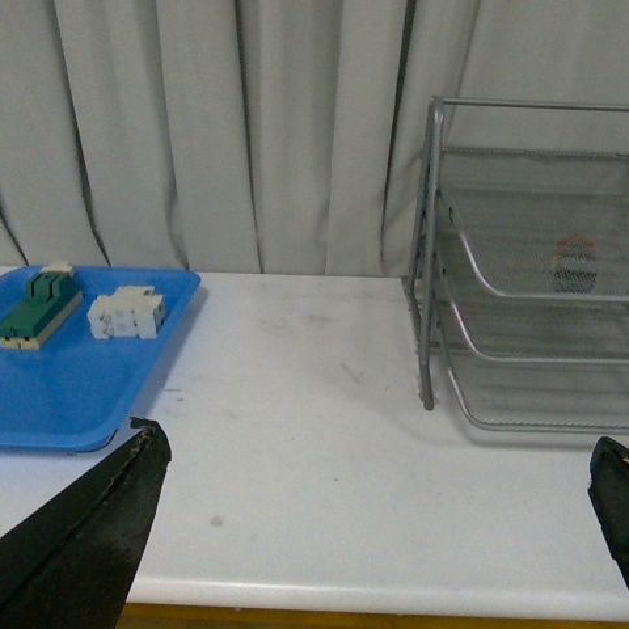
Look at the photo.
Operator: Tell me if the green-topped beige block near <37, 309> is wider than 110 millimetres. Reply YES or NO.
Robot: NO
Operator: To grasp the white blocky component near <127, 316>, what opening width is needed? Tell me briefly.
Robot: 84 millimetres or so.
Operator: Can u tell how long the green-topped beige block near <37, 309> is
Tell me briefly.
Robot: Around 121 millimetres long.
